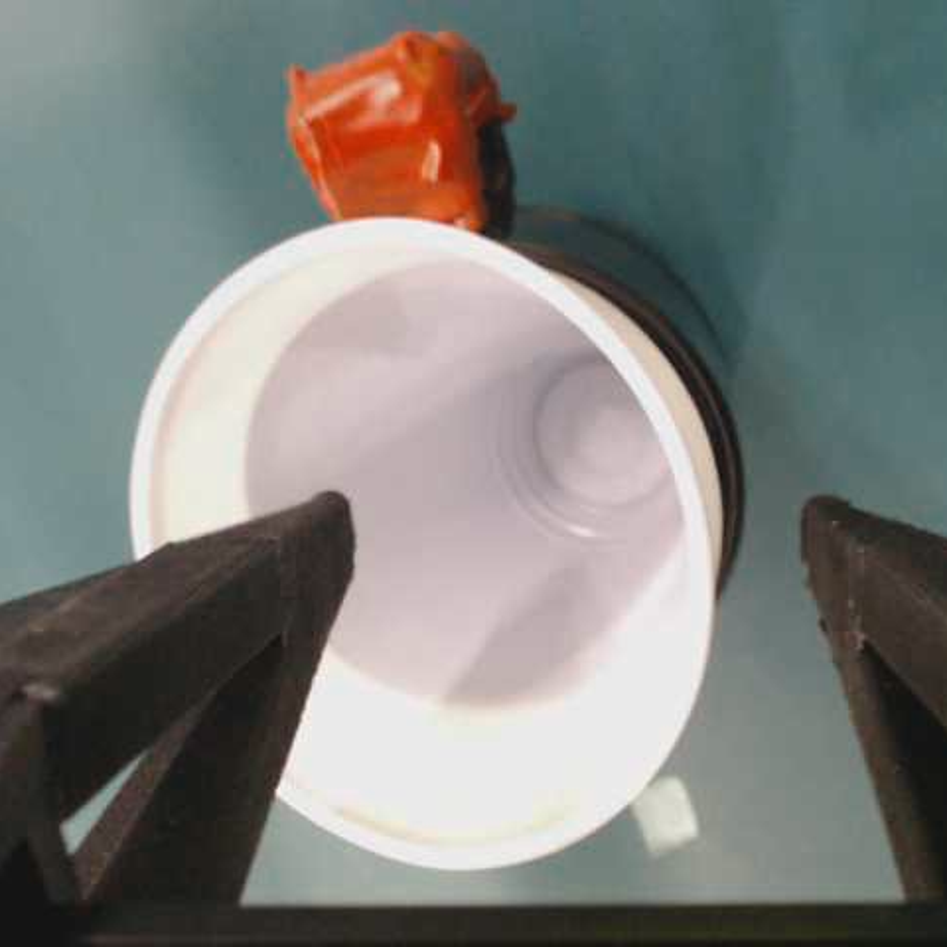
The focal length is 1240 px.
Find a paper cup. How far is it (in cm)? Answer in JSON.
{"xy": [460, 535], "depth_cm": 21.2}
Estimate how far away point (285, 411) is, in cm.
17.3
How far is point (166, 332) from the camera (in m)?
0.233
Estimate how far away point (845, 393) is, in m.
0.231
